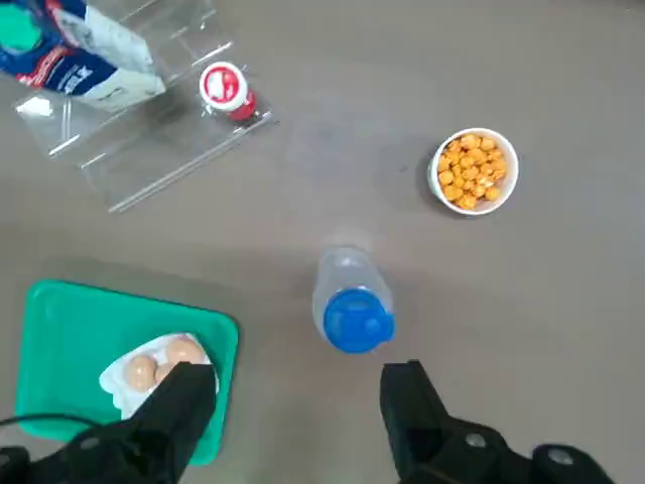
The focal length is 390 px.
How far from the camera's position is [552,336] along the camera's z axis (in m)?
0.63

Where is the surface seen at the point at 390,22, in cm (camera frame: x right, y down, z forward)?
(9.4, -32.5, 56.3)

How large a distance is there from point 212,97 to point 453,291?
450 millimetres

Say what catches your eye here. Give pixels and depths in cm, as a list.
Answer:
- carton [79,63]: 35.0 cm

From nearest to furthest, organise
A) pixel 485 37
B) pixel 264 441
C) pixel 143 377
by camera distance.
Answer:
pixel 485 37, pixel 143 377, pixel 264 441

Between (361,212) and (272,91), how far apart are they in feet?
0.74

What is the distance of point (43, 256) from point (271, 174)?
390mm

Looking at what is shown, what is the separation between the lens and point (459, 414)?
0.65m

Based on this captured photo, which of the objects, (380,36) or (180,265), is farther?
(180,265)

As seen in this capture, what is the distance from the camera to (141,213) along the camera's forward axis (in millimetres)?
606

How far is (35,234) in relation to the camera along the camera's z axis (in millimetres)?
613

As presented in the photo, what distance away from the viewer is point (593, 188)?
23.38 inches

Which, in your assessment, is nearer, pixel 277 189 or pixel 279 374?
pixel 277 189

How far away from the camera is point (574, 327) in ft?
2.06

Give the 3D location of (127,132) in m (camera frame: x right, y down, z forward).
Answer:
(-0.301, -0.173, 0.589)

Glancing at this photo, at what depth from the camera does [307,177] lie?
596mm

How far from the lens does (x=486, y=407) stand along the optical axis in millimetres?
648

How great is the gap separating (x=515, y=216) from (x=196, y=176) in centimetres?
49.7
